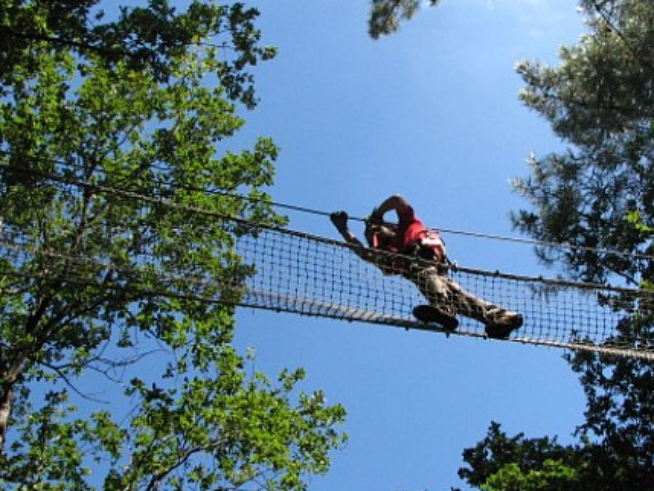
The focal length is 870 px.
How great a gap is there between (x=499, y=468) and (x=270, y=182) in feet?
14.6

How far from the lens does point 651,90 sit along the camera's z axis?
32.3 ft

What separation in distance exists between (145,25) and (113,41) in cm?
27

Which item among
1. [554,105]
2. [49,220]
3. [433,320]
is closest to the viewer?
[433,320]

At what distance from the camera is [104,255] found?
7.92m

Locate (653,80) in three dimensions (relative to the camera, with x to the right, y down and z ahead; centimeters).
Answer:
(375, -191, 983)

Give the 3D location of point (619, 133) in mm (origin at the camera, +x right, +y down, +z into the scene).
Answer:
(3440, -1319, 10053)

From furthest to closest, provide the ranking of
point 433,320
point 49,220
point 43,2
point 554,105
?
point 554,105, point 49,220, point 43,2, point 433,320

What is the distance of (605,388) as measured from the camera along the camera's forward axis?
345 inches

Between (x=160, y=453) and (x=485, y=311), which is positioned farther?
(x=160, y=453)

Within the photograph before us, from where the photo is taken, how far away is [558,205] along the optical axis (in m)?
10.00

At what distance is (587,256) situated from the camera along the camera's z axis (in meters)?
9.55

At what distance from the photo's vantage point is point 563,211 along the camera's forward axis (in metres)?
9.87

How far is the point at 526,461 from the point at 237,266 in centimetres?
342

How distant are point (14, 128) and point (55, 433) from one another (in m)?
3.22

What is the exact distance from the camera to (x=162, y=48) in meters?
6.84

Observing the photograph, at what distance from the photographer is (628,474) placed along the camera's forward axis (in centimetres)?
786

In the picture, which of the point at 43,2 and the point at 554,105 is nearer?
the point at 43,2

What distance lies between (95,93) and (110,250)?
234 centimetres

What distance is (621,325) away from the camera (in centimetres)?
849

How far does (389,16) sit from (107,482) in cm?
544

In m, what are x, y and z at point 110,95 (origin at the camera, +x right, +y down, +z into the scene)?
(-2.33, -1.62, 9.71)

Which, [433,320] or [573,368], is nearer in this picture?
[433,320]
